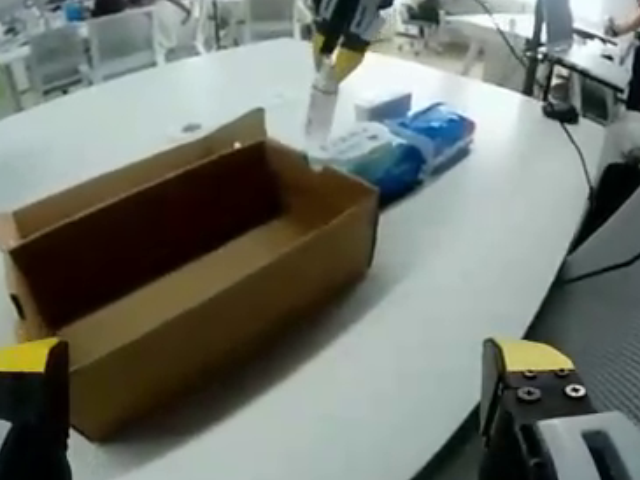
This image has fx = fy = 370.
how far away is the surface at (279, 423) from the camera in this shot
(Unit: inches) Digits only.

9.6

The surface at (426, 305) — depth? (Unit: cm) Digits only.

32.6

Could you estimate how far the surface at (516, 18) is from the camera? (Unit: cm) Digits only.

216.3

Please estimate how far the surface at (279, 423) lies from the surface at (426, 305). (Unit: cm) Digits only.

16.4

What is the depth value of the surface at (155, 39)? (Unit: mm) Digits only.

1919

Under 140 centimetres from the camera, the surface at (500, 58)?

No.

